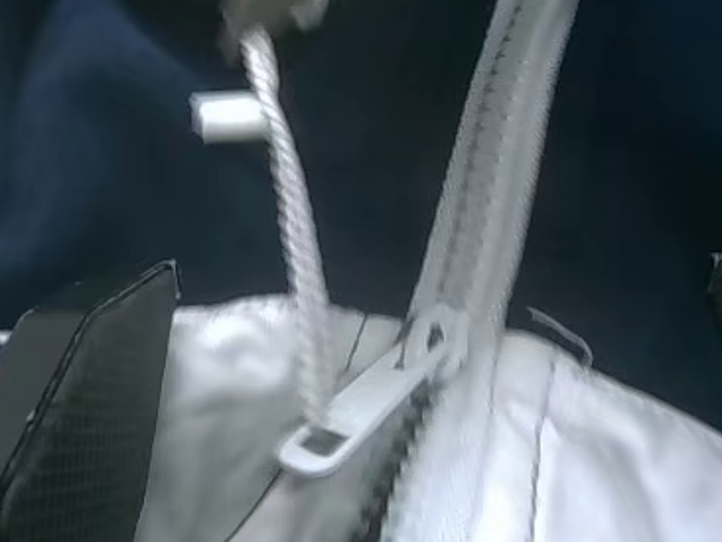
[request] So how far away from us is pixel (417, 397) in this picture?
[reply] The camera is 9.3 centimeters from pixel (417, 397).
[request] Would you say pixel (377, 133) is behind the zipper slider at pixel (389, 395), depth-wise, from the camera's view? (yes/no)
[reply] Yes.
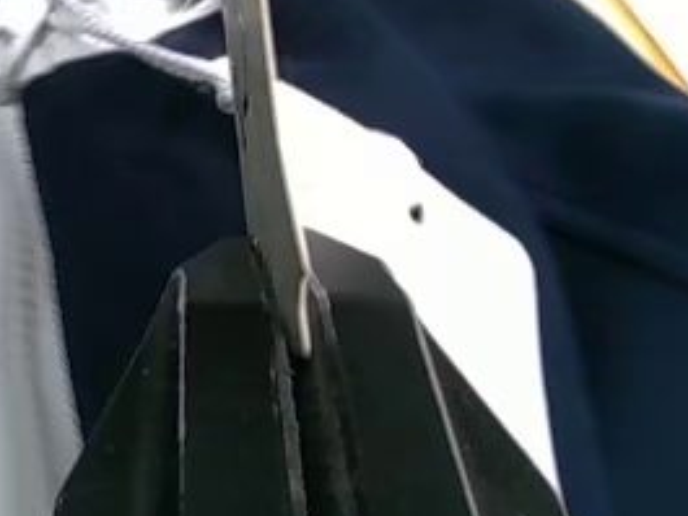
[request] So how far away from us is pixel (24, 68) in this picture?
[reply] The camera is 15.4 centimeters from pixel (24, 68).
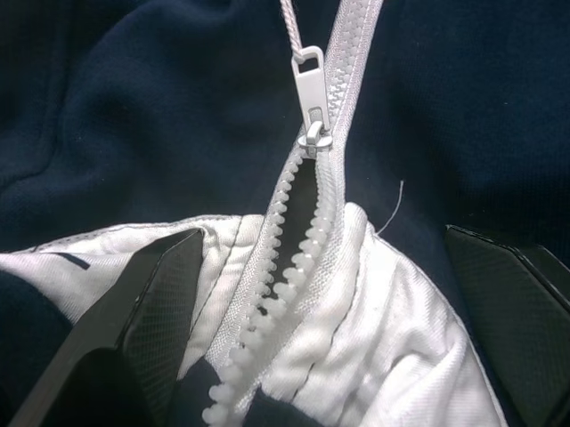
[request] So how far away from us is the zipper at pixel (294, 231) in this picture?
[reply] The camera is 9.3 centimeters from the zipper at pixel (294, 231).
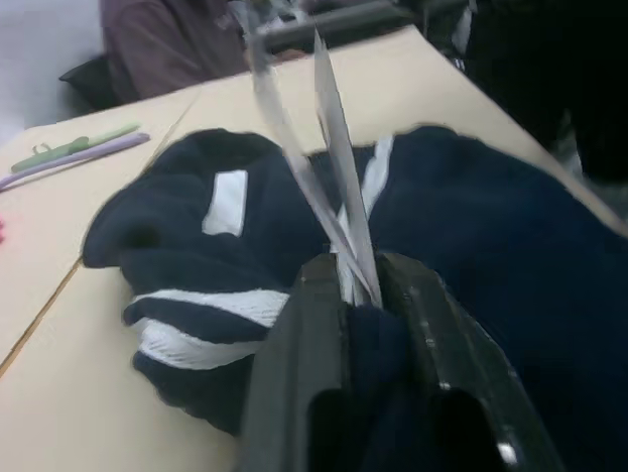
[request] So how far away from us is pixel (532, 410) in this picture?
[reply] The camera is 5.8 centimeters from pixel (532, 410).
